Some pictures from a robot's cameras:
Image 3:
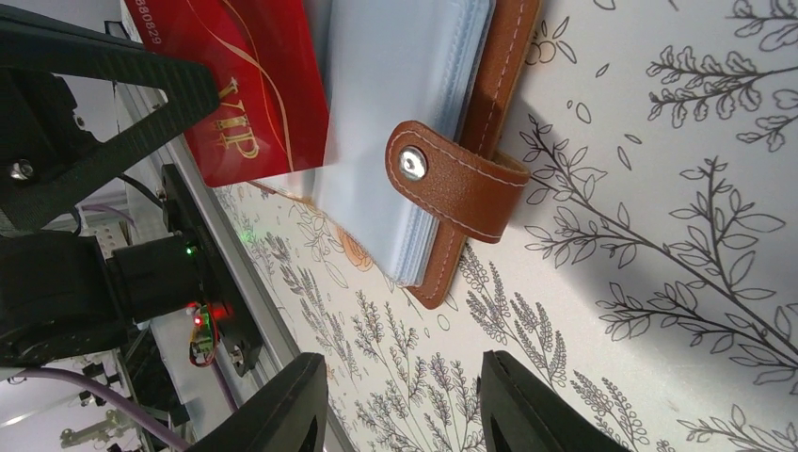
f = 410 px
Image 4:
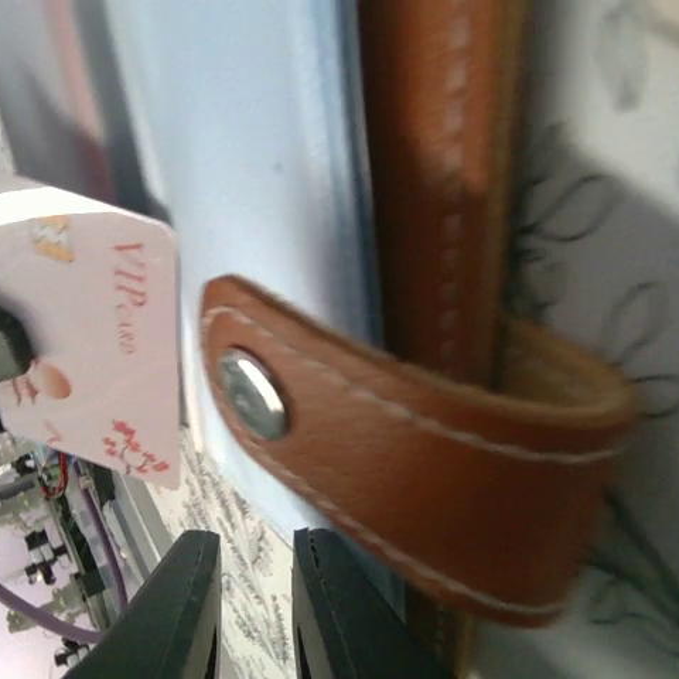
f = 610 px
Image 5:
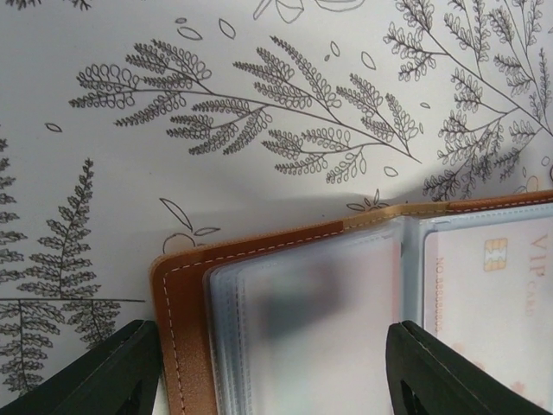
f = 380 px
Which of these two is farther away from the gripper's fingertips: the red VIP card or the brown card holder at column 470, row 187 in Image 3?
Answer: red VIP card
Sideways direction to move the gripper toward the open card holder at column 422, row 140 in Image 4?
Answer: right
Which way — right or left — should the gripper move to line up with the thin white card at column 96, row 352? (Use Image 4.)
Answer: left
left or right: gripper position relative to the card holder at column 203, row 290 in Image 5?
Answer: right
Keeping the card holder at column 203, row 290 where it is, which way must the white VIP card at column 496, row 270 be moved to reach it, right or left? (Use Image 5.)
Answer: left
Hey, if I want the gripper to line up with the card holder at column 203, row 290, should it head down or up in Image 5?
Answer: up
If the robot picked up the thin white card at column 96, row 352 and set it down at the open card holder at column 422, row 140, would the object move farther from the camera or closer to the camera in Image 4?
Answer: closer
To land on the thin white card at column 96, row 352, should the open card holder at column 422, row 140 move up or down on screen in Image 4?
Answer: down
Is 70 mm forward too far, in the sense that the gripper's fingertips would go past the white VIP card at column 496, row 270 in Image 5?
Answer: Yes
